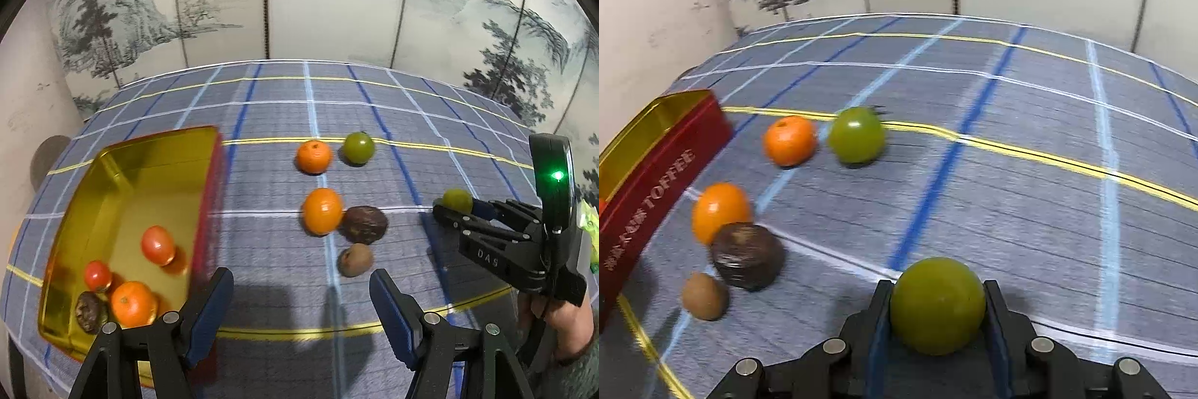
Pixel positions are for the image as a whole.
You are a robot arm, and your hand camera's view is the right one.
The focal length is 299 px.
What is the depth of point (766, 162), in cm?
19.7
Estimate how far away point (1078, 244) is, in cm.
14.2
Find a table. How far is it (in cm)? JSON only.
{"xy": [1084, 223], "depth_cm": 15.1}
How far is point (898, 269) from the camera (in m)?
0.138
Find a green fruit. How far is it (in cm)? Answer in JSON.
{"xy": [937, 305], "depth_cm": 9.2}
